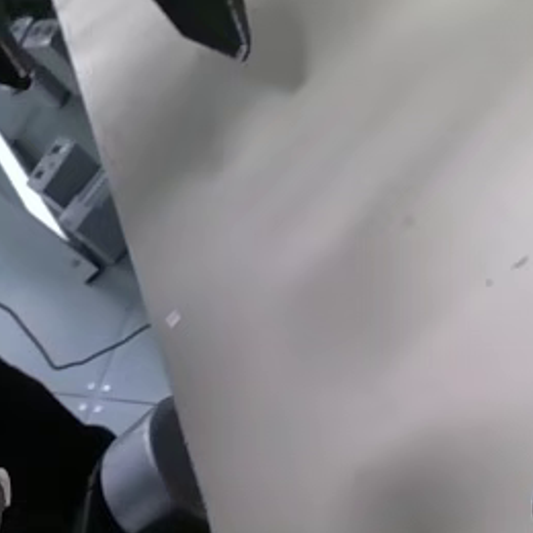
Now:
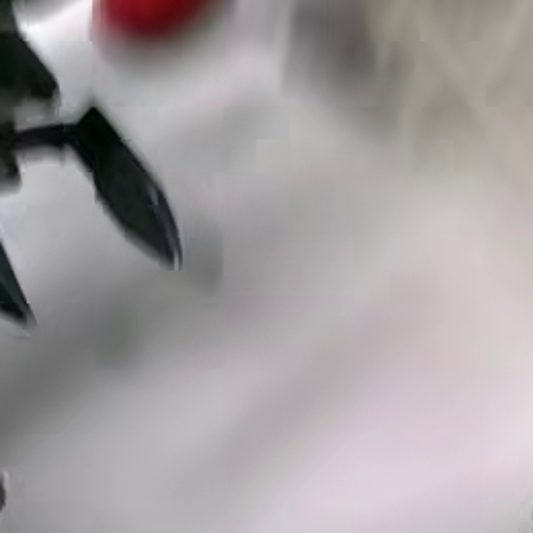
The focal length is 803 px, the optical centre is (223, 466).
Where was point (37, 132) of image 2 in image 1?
out of view
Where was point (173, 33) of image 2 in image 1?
out of view
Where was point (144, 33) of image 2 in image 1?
out of view
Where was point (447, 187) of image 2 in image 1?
out of view
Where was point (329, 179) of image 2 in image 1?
out of view
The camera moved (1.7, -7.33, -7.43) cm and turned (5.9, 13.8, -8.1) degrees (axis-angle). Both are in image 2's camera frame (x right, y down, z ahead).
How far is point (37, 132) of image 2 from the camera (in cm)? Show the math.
Match in image 1: out of view, so can't triangulate
Depth ≈ 32.2 cm
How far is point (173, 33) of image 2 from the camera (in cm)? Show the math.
Match in image 1: out of view, so can't triangulate
Depth ≈ 44.2 cm
